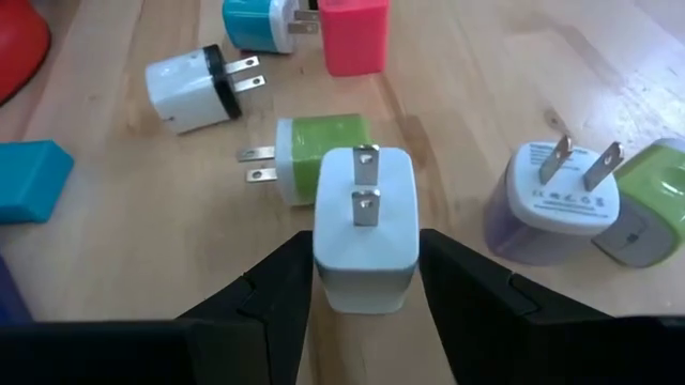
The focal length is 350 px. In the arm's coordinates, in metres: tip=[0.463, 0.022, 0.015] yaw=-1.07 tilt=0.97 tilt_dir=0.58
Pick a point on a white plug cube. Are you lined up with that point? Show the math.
White plug cube: at (364, 229)
Spot straight below the gripper: (375, 249)
Offset right in the picture: about -0.003 m
Offset up in the picture: about -0.003 m
Picture right, in the arm's axes = (cos(yaw), sin(yaw)) = (cos(-1.07), sin(-1.07)) = (0.480, -0.877)
Picture up, in the arm's axes = (-sin(yaw), cos(yaw)) = (0.877, 0.480)
Move = offset right * picture right + offset up * picture up = -0.003 * (0.480, -0.877) + (-0.003) * (0.877, 0.480) = (-0.004, 0.001) m
New position = tip + move = (0.463, 0.022) + (-0.004, 0.001) = (0.459, 0.023) m
Distance to move = sqrt((-0.004)^2 + 0.001^2) = 0.004 m
Lined up (within 0.02 m)? 0.004 < 0.02, so yes
